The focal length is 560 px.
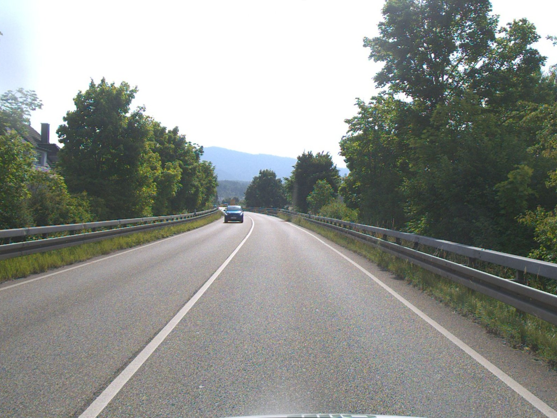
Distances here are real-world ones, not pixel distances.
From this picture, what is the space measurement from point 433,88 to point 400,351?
15.0 m

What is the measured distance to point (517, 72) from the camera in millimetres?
19912

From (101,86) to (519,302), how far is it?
1069 inches

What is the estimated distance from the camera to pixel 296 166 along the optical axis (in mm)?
67729

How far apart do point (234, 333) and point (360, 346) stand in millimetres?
1770

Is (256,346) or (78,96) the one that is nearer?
(256,346)

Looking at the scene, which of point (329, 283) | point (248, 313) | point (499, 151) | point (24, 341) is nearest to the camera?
point (24, 341)

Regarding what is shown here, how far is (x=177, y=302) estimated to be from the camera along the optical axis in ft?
32.2

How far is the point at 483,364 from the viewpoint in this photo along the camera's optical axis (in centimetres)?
585

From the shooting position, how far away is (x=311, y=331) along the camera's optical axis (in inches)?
297

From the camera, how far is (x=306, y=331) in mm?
7499

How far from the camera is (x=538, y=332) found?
6446mm

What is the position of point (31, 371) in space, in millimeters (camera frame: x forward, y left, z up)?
(5793, 2495, -1558)

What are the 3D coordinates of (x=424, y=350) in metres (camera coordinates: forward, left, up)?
(6.42, -1.68, -1.55)

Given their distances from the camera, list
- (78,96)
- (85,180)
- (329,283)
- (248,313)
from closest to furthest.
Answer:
(248,313) < (329,283) < (85,180) < (78,96)

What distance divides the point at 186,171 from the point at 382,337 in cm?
4317

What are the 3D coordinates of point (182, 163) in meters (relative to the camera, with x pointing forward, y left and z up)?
(49.78, 8.39, 3.80)

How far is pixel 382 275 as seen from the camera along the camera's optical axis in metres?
13.7

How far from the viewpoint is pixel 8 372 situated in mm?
5751

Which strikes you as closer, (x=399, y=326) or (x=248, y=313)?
(x=399, y=326)

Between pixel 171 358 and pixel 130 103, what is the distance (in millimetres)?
25063

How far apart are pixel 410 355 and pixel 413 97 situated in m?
15.4

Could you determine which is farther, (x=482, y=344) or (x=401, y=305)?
(x=401, y=305)
